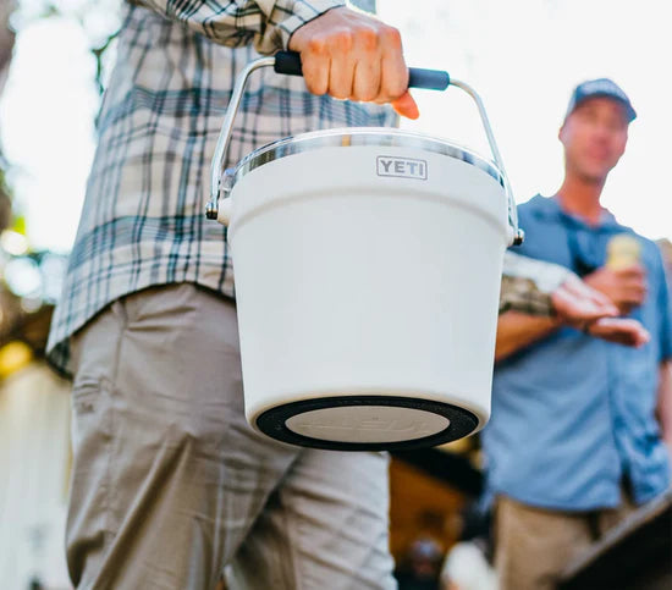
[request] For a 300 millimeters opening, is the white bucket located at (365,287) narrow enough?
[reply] yes
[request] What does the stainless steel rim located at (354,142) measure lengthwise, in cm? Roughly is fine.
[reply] 21
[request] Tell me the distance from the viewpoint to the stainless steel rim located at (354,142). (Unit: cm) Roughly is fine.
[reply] 114
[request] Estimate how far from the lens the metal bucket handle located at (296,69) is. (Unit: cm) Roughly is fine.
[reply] 124
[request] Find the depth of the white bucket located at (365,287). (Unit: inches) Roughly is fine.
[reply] 43
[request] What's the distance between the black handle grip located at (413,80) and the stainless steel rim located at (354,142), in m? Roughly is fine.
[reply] 0.15
